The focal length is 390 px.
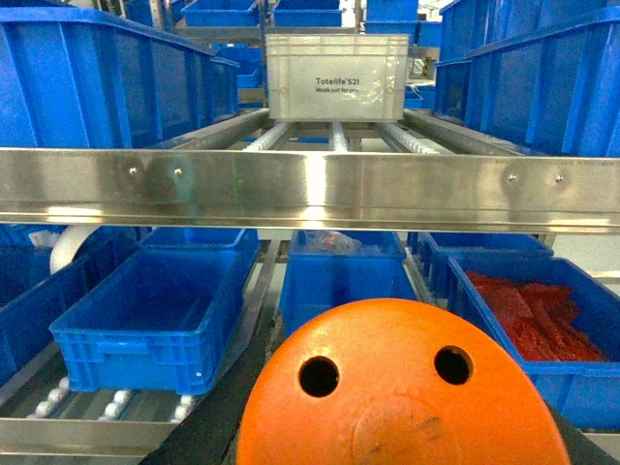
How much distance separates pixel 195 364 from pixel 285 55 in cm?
81.0

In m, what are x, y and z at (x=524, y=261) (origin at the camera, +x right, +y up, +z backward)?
(0.606, -0.057, -1.130)

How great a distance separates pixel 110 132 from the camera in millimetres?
486

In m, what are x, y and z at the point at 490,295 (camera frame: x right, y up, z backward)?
(0.484, -0.152, -1.081)

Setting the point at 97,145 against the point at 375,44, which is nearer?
the point at 97,145

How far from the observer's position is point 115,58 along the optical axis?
1.542 feet

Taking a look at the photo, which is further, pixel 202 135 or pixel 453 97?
pixel 453 97

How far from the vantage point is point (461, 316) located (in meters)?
1.034

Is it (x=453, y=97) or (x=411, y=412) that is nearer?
(x=411, y=412)

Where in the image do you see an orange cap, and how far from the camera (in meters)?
[397, 397], 0.070 meters

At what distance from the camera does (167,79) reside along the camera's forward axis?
64.7cm

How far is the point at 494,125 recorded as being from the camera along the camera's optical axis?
0.743 meters

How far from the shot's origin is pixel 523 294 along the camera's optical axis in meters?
1.072

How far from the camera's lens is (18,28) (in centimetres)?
43.2

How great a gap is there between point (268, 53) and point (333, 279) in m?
0.654

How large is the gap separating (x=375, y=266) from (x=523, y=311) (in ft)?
1.326

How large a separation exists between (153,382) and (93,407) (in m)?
0.158

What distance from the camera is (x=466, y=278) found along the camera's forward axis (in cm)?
101.8
